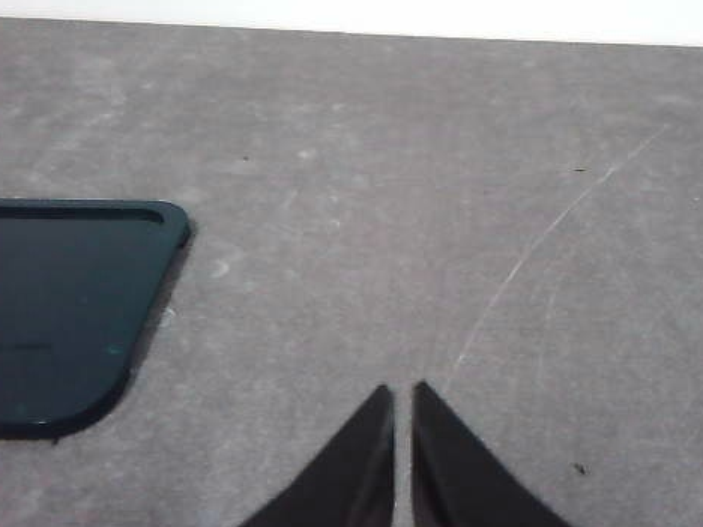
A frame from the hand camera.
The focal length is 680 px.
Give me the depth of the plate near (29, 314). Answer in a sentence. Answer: The plate near (29, 314) has a depth from the camera of 31.9cm.
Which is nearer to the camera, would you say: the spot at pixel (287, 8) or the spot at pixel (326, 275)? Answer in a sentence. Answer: When the spot at pixel (287, 8) and the spot at pixel (326, 275) are compared by distance to the camera, the closer is the spot at pixel (326, 275).
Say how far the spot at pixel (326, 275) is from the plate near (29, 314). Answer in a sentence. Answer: The direct distance between the spot at pixel (326, 275) and the plate near (29, 314) works out to 13.7cm.
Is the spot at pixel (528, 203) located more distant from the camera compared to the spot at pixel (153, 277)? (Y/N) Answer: Y
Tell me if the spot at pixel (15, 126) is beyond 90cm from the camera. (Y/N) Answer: N
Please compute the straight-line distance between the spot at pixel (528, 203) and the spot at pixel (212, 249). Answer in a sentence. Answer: The estimated distance from the spot at pixel (212, 249) to the spot at pixel (528, 203) is 19.3cm.
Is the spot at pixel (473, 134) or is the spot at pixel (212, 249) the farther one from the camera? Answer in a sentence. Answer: Ranking the spot at pixel (473, 134) and the spot at pixel (212, 249) by depth, the farther comes out as the spot at pixel (473, 134).
